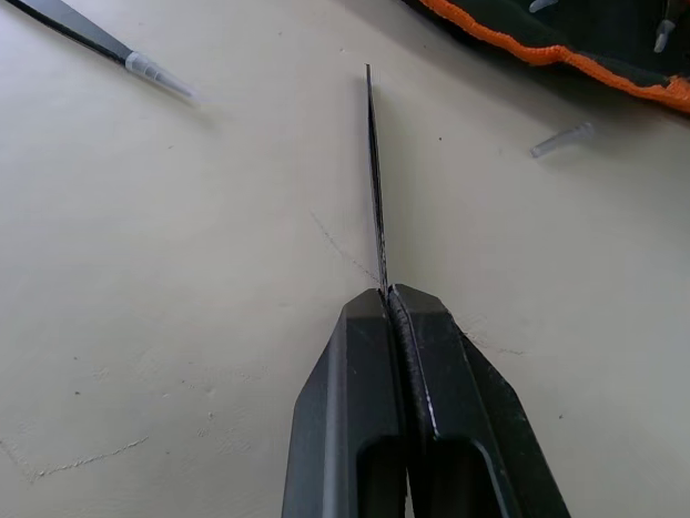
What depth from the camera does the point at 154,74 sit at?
0.12 meters

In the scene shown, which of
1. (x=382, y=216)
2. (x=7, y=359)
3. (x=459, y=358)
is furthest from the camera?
(x=382, y=216)

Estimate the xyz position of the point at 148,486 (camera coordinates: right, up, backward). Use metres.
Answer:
(-0.037, -0.043, -0.082)

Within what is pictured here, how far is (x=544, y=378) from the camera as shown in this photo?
0.10 metres

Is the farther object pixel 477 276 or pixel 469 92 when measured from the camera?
pixel 469 92

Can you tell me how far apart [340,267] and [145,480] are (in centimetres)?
6.0

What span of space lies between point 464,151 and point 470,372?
8.3cm

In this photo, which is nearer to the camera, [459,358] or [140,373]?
[459,358]

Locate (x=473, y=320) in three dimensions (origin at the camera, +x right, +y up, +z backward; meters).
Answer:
(0.031, -0.015, -0.105)

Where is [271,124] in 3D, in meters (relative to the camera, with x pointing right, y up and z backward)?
(-0.021, 0.038, -0.124)

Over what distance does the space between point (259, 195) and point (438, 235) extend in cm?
4.8

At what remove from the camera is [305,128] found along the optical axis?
12.5cm

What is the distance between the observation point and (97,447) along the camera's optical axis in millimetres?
84

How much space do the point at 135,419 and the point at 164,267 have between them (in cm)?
3.4

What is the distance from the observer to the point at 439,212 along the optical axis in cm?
11.7

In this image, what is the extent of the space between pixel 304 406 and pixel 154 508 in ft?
0.13

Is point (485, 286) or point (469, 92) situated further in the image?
point (469, 92)

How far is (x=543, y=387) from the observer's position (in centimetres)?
10.0

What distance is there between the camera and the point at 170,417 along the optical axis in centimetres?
8.8

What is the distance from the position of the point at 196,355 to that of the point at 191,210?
3.7 centimetres

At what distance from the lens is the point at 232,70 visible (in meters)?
0.13

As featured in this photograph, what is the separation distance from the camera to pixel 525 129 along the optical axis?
0.460 feet

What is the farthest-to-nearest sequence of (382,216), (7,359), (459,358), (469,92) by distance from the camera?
(469,92), (382,216), (7,359), (459,358)
